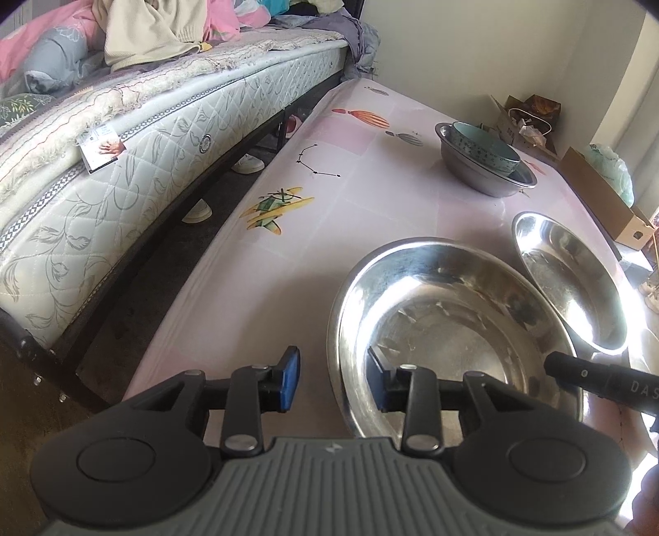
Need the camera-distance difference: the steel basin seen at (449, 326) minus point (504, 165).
approximately -0.147 m
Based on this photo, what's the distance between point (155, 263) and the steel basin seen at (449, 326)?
approximately 0.818 m
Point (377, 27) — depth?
approximately 1.374 m
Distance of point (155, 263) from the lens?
approximately 0.770 m
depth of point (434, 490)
approximately 0.045 m
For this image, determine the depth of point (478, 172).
approximately 0.345 m
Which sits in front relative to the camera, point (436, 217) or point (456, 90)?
point (436, 217)
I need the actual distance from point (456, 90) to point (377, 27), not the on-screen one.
approximately 0.627 m
